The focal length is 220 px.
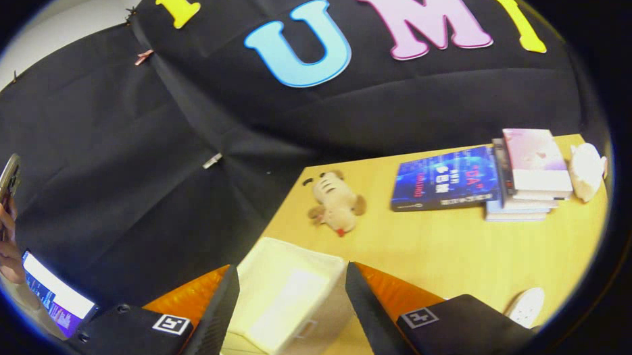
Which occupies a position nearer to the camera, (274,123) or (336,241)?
(336,241)

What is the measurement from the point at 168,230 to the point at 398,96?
3.495 feet

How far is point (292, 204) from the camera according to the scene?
0.775 meters

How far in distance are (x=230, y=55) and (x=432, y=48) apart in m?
0.728

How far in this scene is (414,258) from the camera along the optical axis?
39.9 centimetres

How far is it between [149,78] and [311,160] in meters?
1.015

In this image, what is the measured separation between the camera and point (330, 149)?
2.960 feet

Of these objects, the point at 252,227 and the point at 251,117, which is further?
the point at 252,227

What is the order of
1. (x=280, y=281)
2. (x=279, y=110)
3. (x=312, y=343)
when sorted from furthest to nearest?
(x=279, y=110) → (x=280, y=281) → (x=312, y=343)

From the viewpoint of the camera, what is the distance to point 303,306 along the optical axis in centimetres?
40.8

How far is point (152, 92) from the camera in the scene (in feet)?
2.716

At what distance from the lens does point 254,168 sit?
110.3 cm

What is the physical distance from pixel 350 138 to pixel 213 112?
67.5 centimetres

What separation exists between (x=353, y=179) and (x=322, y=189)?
0.139 m

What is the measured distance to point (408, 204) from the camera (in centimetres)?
49.6

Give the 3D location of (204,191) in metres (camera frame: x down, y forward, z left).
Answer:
(0.075, 0.953, 0.524)

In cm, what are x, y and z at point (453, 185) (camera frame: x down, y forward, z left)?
(1.9, 44.1, -31.6)

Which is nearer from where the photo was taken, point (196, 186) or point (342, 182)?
point (342, 182)

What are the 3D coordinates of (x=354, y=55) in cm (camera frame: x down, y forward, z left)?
(-43.0, 57.9, -12.9)

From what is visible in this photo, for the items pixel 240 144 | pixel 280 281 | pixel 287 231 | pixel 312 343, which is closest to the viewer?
pixel 312 343

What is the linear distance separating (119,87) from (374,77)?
3.801ft

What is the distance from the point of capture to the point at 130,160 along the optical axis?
70.9 centimetres

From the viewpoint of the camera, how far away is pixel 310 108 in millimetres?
790
